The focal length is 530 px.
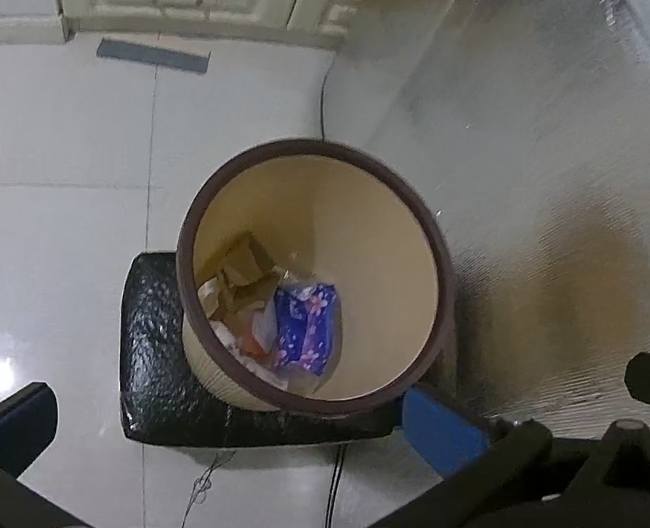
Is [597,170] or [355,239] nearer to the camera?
[597,170]

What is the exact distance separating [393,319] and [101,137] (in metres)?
0.721

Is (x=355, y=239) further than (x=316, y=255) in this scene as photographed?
No

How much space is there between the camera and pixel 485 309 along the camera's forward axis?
21.61 inches

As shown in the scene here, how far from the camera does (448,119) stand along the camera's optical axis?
63.6 centimetres

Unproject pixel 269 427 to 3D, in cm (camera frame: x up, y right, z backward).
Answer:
(-21.0, -6.8, -65.0)

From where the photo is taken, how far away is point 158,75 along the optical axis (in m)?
1.033

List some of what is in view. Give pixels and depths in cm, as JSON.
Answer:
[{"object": "grey strip", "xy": [154, 57], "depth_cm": 104.2}, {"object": "round bin", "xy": [400, 203], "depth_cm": 50.4}, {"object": "black cushion", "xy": [161, 358], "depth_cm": 63.2}, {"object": "blue flowered wrapper", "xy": [305, 326], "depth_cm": 62.9}]

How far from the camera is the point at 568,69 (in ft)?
1.393

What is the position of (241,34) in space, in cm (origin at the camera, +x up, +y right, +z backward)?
(52.2, -17.4, -110.4)

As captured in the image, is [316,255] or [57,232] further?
[57,232]

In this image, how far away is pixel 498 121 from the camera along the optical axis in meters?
0.537

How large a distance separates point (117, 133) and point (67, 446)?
0.608 m

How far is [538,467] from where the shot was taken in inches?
3.51

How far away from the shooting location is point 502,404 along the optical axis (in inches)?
19.72

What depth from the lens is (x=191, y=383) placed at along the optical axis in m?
0.632

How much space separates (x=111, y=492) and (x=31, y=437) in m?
0.777

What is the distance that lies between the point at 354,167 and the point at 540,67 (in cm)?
21.6
